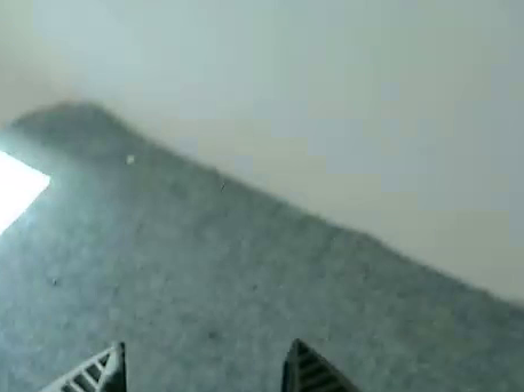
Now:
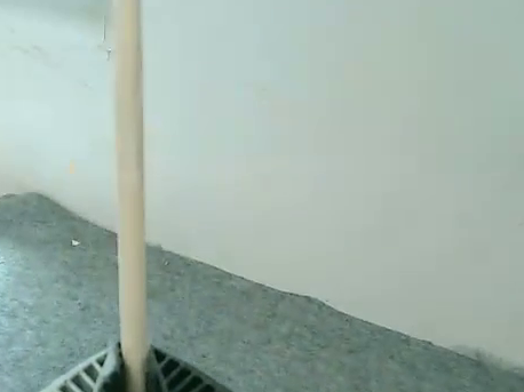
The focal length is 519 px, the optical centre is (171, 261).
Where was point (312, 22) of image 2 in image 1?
out of view
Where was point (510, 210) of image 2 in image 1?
out of view
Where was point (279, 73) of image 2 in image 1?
out of view
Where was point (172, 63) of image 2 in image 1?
out of view
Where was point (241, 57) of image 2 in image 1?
out of view
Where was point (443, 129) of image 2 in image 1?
out of view
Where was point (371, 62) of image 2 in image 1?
out of view
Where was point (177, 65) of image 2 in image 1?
out of view
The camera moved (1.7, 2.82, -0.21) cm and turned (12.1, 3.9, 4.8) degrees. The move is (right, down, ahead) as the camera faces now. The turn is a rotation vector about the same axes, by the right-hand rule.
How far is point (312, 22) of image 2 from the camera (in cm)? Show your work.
Same point in image 1: out of view, so can't triangulate
Depth ≈ 36.7 cm
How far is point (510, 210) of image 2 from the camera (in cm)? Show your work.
Same point in image 1: out of view, so can't triangulate
Depth ≈ 37.7 cm
